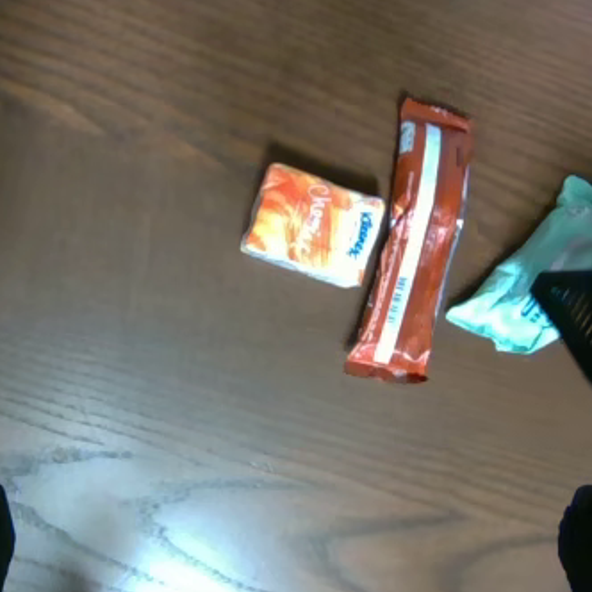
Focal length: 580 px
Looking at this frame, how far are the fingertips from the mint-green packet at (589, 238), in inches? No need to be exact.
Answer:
about 13 inches
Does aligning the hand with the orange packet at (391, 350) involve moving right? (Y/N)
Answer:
Y
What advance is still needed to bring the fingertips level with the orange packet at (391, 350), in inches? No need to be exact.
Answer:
about 9 inches
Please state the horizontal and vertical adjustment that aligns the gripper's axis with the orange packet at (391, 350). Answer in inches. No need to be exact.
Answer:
right 3 inches and down 4 inches
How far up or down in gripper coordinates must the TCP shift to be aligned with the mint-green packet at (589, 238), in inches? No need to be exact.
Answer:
down 2 inches
